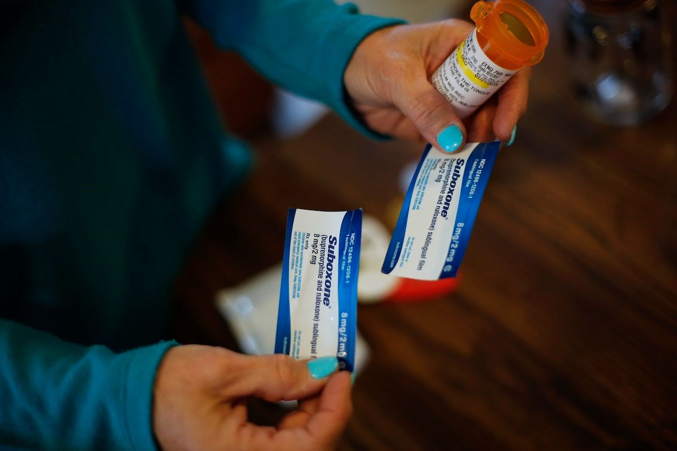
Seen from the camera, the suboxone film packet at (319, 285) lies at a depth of 0.440 m.
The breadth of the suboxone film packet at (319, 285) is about 0.046 m.
